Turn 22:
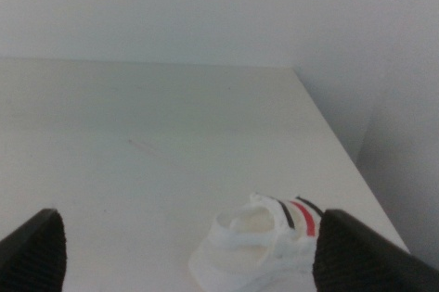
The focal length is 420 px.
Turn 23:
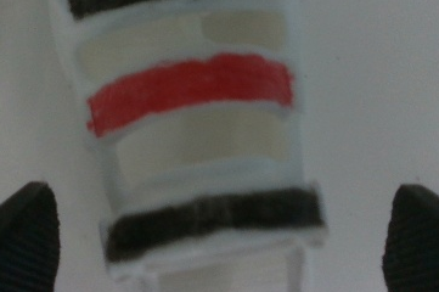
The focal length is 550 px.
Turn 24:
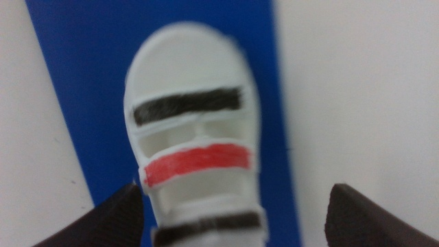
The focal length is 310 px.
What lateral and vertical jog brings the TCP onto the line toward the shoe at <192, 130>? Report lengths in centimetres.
1.5 left and 3.0 up
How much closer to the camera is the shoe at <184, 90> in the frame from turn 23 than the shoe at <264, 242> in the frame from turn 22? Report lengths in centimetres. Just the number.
18.6
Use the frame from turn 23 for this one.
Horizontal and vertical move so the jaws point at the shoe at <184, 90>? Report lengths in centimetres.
0.7 left and 3.5 up
